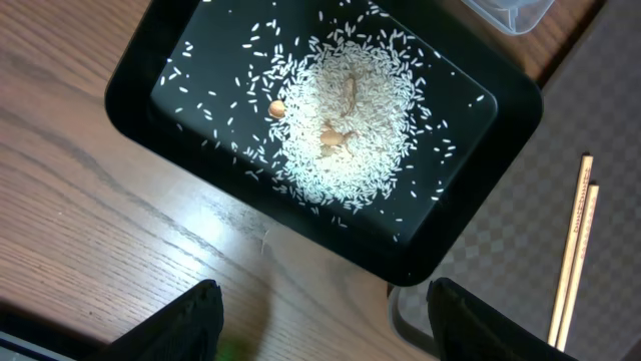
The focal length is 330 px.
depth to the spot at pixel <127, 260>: 27.9 cm
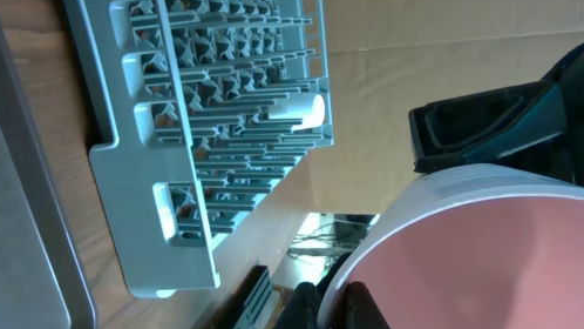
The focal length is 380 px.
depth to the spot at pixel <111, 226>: 37.4 cm
